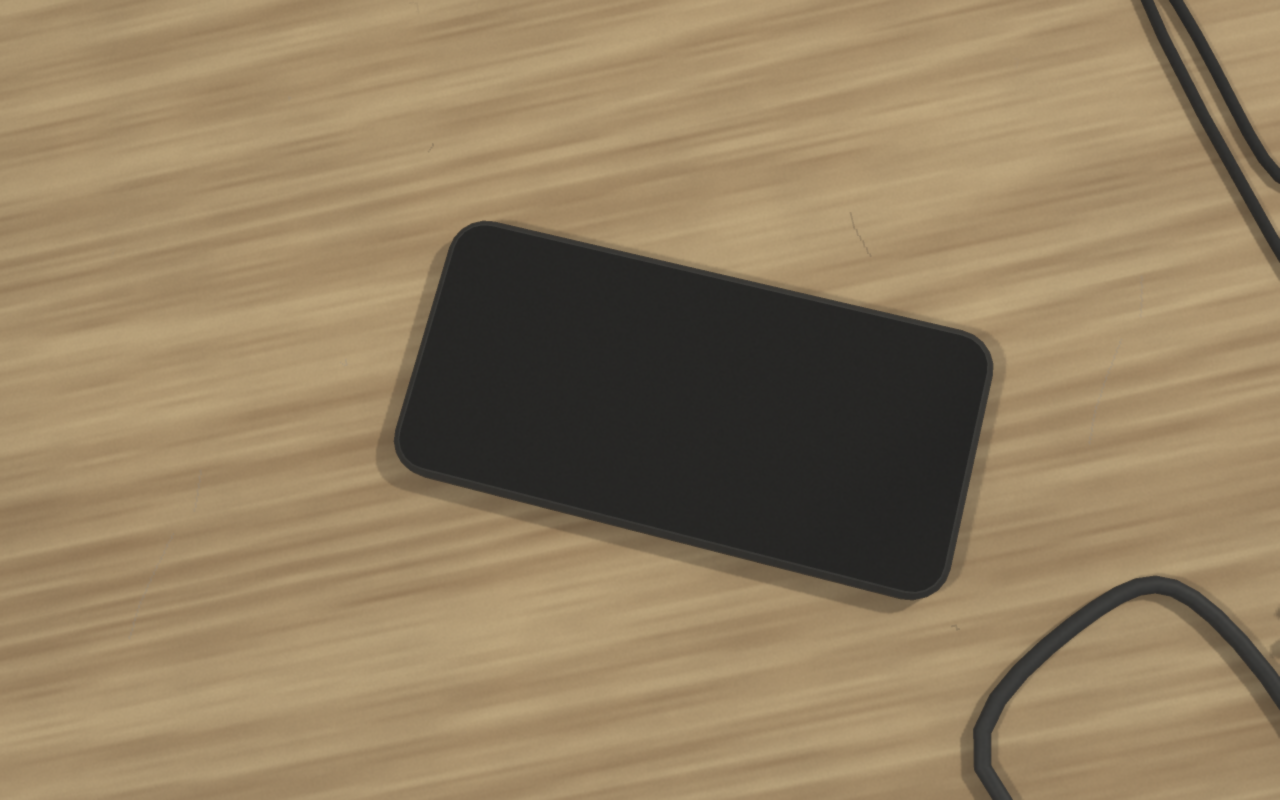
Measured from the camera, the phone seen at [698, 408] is 0.364 m away.
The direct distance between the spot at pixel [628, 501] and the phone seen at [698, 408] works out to 0.032 m.
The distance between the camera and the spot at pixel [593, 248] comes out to 0.375 m.
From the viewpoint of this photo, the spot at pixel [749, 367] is 0.365 m away.
